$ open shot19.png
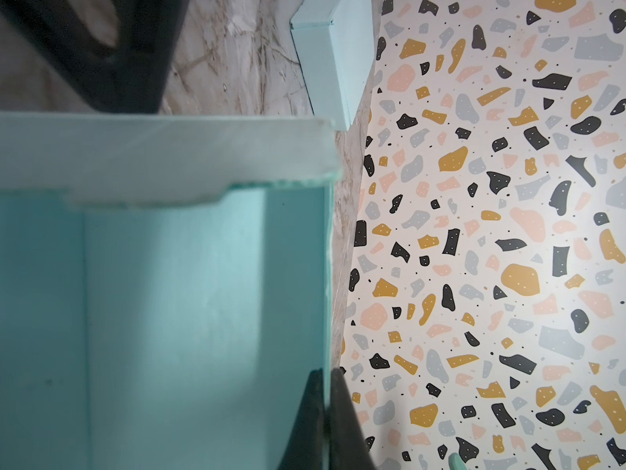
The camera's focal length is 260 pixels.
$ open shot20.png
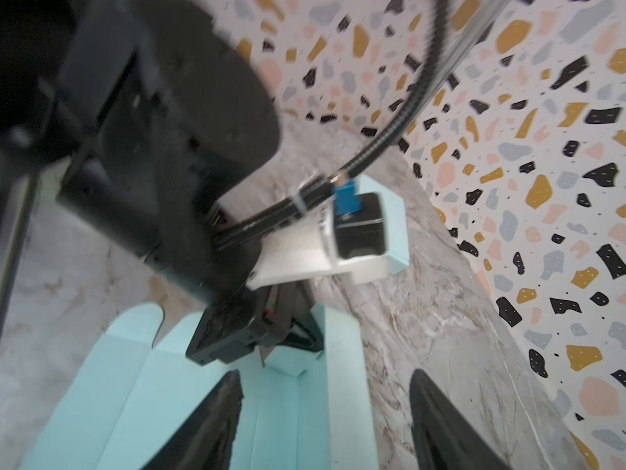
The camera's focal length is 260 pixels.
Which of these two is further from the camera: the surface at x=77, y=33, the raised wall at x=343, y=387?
The raised wall at x=343, y=387
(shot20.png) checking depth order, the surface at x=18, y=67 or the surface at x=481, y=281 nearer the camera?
The surface at x=18, y=67
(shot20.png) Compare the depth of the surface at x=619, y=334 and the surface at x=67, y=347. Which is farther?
The surface at x=619, y=334
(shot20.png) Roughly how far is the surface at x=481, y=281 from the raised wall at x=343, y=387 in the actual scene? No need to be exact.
56 centimeters
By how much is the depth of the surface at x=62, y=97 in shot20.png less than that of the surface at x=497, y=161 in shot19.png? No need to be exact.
39 centimeters
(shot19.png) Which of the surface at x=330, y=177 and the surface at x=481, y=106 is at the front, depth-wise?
The surface at x=330, y=177
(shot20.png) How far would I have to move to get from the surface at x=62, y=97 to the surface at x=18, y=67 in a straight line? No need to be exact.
3 centimeters
